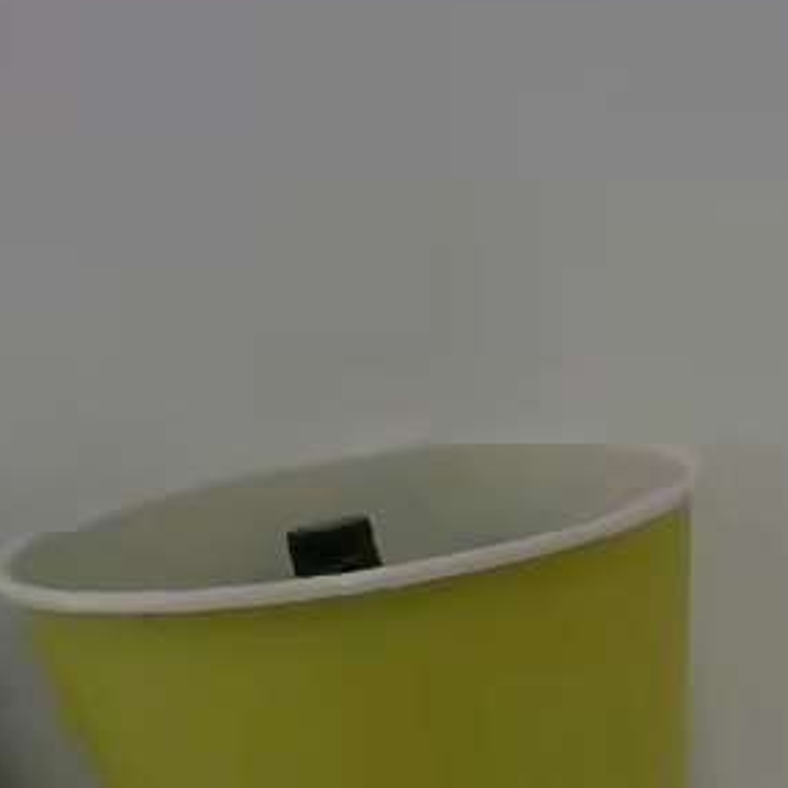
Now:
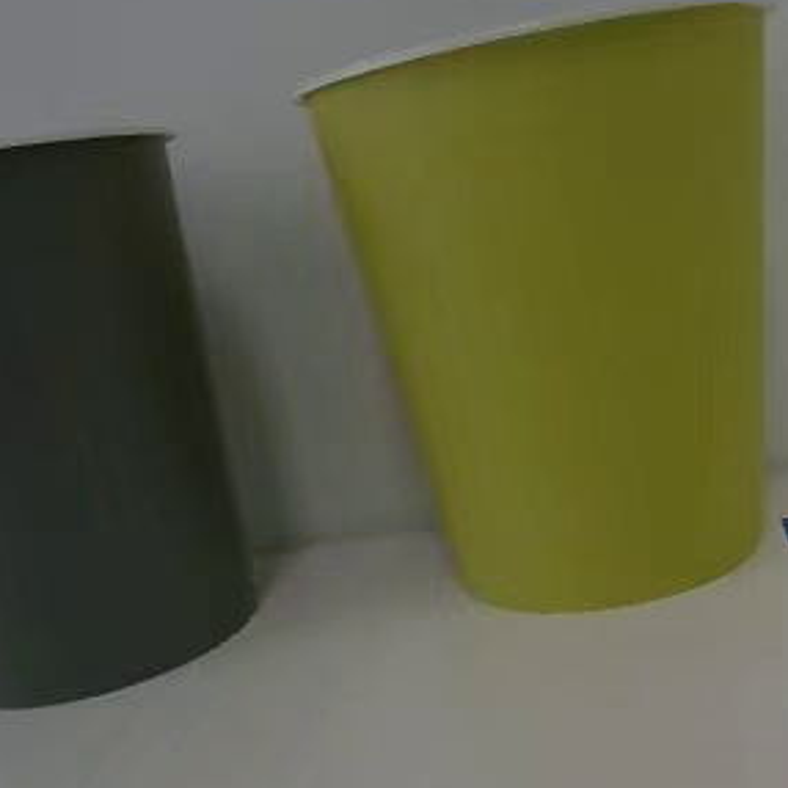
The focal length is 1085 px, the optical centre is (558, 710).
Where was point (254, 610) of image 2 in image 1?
out of view
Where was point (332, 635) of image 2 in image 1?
out of view
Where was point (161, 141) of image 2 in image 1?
out of view
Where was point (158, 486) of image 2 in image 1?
out of view
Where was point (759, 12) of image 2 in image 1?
[682, 503]
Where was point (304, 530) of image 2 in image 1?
out of view
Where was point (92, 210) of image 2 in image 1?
out of view
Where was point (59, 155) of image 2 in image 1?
out of view
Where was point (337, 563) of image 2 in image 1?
out of view
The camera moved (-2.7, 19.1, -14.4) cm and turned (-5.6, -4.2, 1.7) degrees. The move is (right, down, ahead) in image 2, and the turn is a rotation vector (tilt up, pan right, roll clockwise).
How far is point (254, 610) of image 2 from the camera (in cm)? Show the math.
Same point in image 1: out of view, so can't triangulate
Depth by eye ~ 57.5 cm
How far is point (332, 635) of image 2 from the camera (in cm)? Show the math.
Same point in image 1: out of view, so can't triangulate
Depth by eye ~ 52.6 cm
